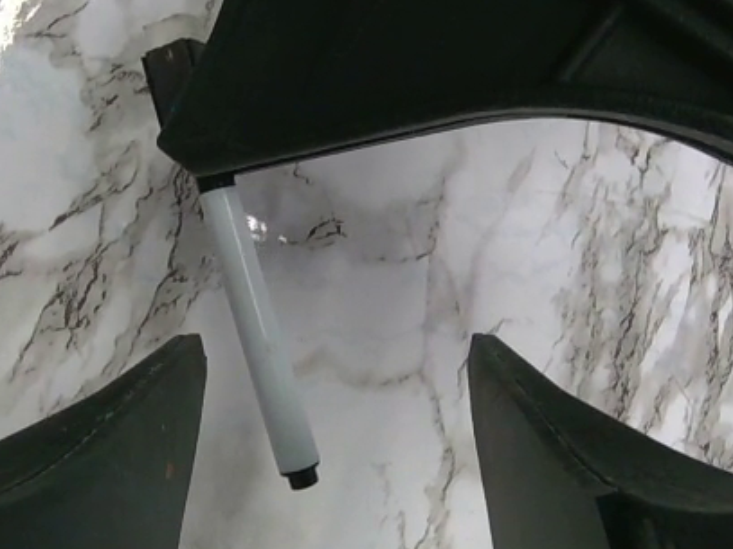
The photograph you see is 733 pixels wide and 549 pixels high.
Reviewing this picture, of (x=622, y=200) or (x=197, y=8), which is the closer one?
(x=197, y=8)

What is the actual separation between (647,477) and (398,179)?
0.174m

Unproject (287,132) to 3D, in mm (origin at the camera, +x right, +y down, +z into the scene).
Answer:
(-16, -29, 143)

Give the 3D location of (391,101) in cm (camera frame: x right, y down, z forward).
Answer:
(0.5, -3.3, 13.3)

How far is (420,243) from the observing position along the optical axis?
244mm

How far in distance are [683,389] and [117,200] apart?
229 millimetres

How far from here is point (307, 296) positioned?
0.750ft

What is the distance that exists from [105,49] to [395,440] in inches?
6.05

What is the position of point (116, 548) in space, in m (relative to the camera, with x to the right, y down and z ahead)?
(-0.034, 0.037, 0.096)

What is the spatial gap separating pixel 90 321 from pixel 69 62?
7.5cm

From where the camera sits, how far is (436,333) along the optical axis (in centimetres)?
24.6

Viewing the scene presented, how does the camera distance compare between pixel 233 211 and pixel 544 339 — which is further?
pixel 544 339

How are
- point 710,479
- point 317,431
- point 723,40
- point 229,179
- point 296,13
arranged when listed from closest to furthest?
point 710,479, point 723,40, point 296,13, point 229,179, point 317,431

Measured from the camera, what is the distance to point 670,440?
287 mm

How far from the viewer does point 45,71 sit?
0.198 m

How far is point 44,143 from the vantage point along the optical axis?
7.81 inches

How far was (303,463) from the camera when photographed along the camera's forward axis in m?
0.162

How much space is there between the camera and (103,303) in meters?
0.205

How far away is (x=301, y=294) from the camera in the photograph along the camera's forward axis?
0.228 metres

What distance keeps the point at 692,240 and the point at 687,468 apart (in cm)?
23.6

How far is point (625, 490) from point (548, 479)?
0.016 meters

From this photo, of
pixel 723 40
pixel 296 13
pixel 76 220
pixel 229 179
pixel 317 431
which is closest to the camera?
pixel 723 40

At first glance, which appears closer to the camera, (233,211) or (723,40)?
(723,40)
